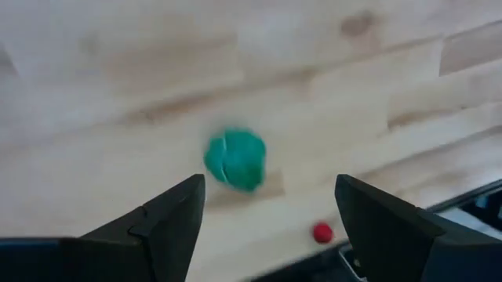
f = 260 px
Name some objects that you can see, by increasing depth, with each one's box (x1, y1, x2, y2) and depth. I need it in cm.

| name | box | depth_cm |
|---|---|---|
| green crumpled ball | [204, 128, 266, 193] | 20.1 |
| red ball | [312, 222, 333, 244] | 29.2 |

